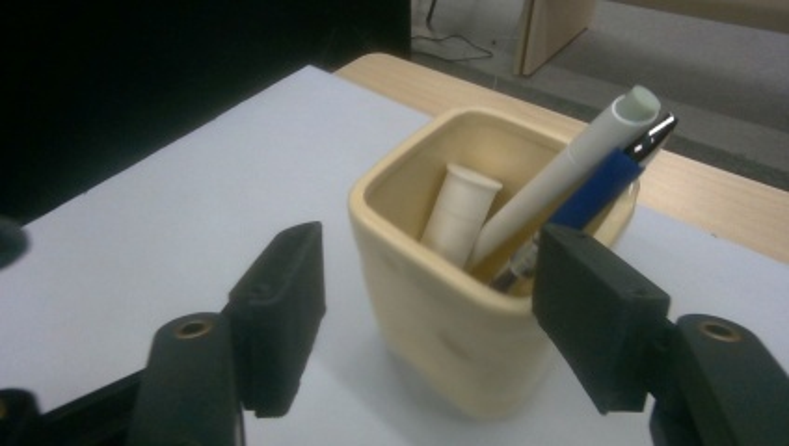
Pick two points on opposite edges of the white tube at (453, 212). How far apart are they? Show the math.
Actual size ≈ 2.2 cm
Opposite edges: (435, 203), (481, 225)
Apparent size = √((481 - 435)² + (225 - 203)²) = 51 px
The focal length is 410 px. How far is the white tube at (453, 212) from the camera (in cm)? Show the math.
Distance from the camera = focal length · actual size / apparent size = 410 · 2.2 / 51 = 17.7 cm
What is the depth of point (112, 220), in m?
0.31
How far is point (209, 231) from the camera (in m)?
0.29
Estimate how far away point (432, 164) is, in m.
0.18
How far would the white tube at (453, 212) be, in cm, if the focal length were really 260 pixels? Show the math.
Distance from the camera = focal length · actual size / apparent size = 260 · 2.2 / 51 = 11.2 cm
